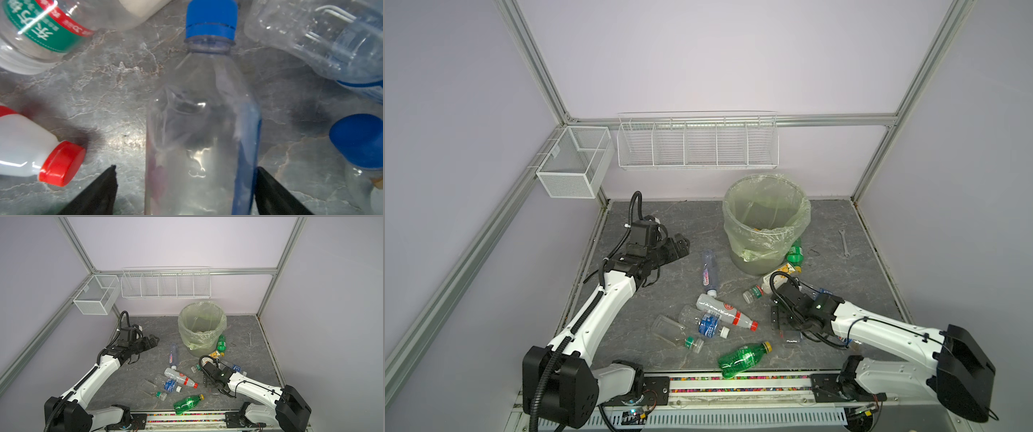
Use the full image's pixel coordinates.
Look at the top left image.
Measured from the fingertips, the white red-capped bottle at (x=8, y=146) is 0.130 m away.
